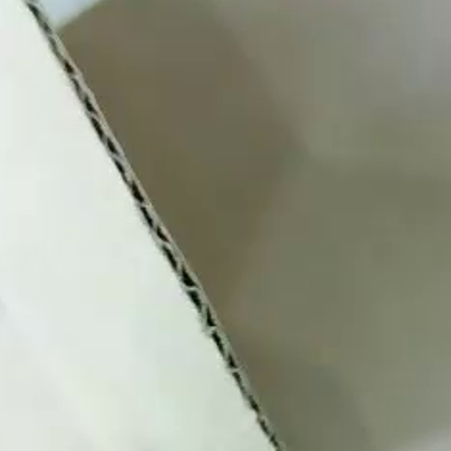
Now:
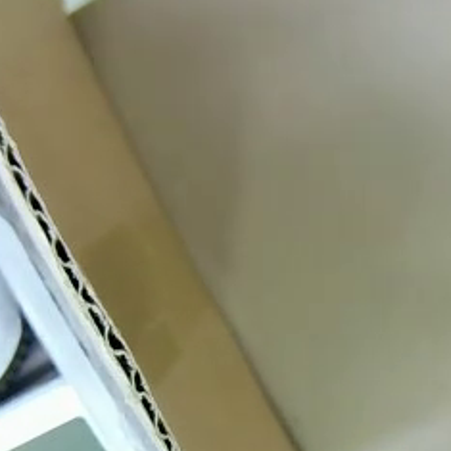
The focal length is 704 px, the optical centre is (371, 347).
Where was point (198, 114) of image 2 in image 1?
[184, 129]
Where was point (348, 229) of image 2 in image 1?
[341, 244]
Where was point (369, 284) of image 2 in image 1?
[364, 301]
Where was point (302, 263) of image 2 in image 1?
[295, 280]
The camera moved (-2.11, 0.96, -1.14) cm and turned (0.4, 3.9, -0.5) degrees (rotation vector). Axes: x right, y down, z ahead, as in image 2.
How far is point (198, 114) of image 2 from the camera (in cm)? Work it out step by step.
In image 1: (184, 129)
Lens distortion: too large to triangulate
Depth ≈ 27.4 cm
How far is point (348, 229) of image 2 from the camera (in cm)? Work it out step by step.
In image 1: (341, 244)
Lens distortion: small
Without the rotation = (341, 244) rotated by (-0.4, -3.9, 0.5) degrees = (294, 248)
Shift in x = 294 - 348 = -54 px
Pixels from centre = 294 - 371 = -77 px
Depth = (focal length * move right - pixels from centre * move ahead) / shift = (704 * (-2.11) - (-77) * (-1.14)) / (-54) = (-1485.44 - 87.78) / (-54) = -1573.22 / (-54) = 29.1 cm
